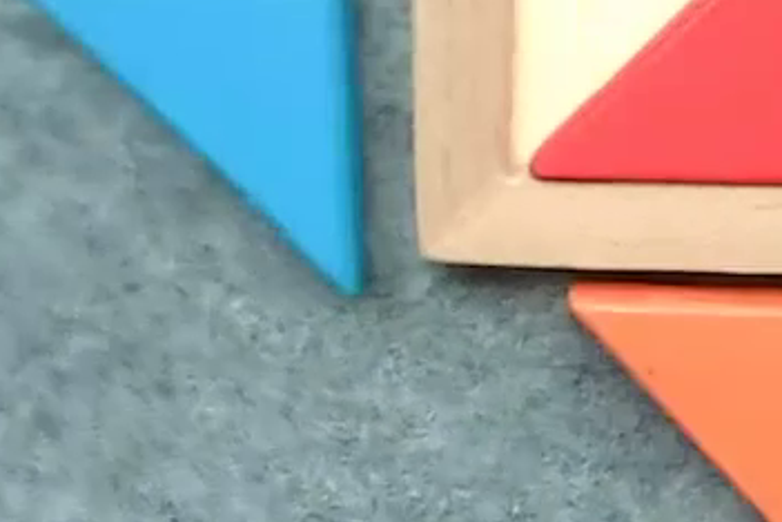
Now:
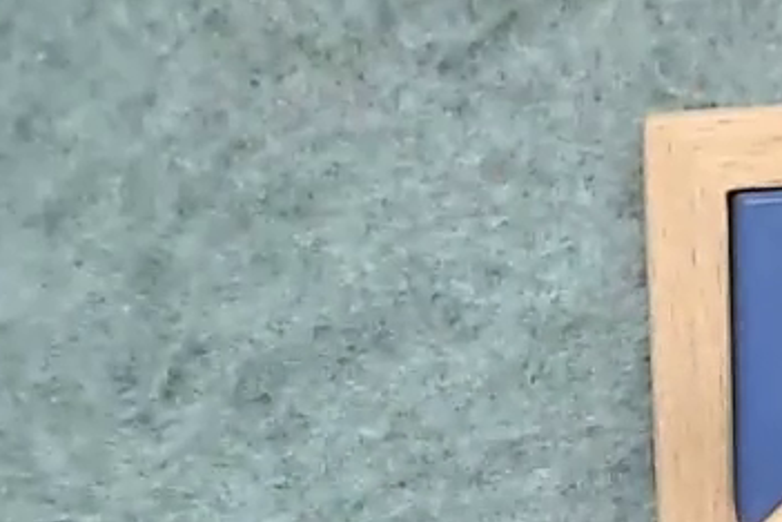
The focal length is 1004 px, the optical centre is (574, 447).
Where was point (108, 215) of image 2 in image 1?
out of view
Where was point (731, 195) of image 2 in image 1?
out of view
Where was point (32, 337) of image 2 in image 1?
out of view
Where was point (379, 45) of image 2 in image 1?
out of view
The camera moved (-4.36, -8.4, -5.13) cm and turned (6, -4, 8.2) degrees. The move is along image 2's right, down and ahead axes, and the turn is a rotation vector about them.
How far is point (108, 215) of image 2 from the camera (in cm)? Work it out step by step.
Match in image 1: out of view, so can't triangulate
Depth by eye: about 13.9 cm
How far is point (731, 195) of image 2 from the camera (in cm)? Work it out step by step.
Match in image 1: out of view, so can't triangulate
Depth by eye: about 13.0 cm
